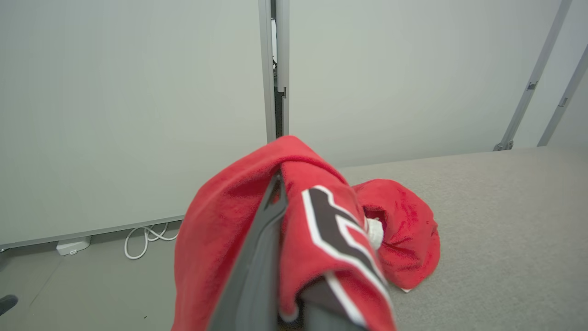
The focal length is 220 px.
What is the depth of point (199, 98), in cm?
61.9
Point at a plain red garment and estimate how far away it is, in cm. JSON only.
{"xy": [404, 239], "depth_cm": 25.3}
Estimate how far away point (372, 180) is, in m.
0.296
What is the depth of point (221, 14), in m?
0.539
